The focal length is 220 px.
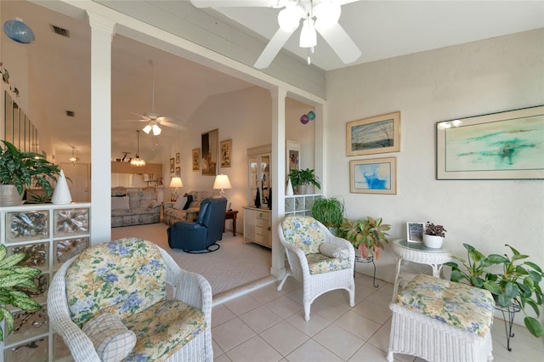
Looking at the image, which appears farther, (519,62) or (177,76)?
(177,76)

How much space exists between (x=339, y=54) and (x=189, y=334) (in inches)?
81.2

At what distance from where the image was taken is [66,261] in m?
1.43

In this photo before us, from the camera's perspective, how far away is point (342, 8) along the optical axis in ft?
6.39

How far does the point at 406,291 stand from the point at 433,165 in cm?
153

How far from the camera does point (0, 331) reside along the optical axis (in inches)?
36.0

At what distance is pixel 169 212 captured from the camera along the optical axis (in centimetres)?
550

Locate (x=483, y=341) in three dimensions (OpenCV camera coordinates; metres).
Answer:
(1.25, 0.95, 1.30)

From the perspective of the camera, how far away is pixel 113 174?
10.9m

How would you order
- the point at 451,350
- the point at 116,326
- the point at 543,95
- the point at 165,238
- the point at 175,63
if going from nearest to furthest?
the point at 116,326, the point at 451,350, the point at 543,95, the point at 175,63, the point at 165,238

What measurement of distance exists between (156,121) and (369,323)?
4524 millimetres

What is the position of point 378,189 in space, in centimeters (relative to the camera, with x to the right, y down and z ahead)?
(139, 11, 286)

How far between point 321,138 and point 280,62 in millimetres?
1228

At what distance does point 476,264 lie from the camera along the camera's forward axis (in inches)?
85.7

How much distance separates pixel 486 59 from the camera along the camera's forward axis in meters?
2.16

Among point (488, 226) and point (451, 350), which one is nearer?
point (451, 350)

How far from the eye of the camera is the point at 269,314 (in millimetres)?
2135

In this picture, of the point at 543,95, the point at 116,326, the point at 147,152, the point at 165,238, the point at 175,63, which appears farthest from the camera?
the point at 147,152

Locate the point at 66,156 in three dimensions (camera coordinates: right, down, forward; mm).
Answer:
(-8539, -1008, 9156)

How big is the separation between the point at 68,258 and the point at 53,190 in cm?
50

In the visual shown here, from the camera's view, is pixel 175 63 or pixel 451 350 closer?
pixel 451 350

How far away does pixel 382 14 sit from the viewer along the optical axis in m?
2.00

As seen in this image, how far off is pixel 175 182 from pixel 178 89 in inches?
123
